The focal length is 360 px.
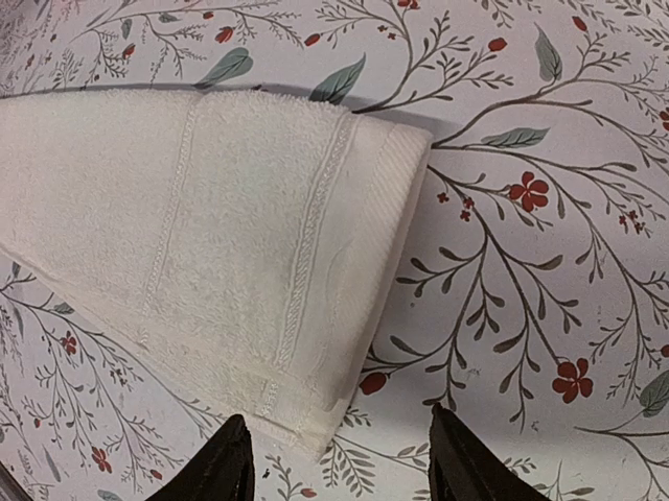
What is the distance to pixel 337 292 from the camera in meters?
0.123

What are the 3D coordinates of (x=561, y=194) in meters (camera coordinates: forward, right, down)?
(0.118, 0.087, -0.021)

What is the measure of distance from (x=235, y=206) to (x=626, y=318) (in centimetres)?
16.5

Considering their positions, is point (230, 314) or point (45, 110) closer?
point (230, 314)

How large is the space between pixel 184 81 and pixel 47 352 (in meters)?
0.191

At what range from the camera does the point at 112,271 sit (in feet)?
0.526

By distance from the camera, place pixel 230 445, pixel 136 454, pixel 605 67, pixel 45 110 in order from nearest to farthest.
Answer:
1. pixel 230 445
2. pixel 605 67
3. pixel 136 454
4. pixel 45 110

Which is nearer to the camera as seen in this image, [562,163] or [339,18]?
[562,163]

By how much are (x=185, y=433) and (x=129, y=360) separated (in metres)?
0.048

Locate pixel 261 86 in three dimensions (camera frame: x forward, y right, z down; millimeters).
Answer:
(152, -35, -75)

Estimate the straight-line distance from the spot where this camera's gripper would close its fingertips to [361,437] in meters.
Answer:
0.042

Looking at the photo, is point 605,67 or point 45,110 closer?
point 605,67

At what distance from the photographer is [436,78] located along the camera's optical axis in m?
0.133

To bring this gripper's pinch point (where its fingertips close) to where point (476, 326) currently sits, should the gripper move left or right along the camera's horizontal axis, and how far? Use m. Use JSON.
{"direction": "right", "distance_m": 0.050}

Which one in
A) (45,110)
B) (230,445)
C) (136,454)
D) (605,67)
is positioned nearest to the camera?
(230,445)

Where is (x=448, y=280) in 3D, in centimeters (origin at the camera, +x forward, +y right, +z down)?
(12.6, 4.1, 1.2)

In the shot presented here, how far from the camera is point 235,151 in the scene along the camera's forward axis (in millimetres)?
139

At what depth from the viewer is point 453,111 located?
0.429 ft

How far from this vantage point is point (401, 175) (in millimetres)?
118

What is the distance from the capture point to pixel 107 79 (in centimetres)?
18.1

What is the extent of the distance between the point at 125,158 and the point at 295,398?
0.146 m

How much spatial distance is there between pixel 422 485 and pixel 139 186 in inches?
7.41

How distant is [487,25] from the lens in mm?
130

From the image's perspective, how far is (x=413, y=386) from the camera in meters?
0.125

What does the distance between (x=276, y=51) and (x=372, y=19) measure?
4.8 centimetres

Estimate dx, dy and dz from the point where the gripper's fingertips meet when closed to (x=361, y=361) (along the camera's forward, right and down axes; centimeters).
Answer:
(3.4, 0.8, -1.0)

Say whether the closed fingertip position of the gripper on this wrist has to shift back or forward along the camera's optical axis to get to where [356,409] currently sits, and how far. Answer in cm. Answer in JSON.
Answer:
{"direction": "forward", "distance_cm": 3.5}
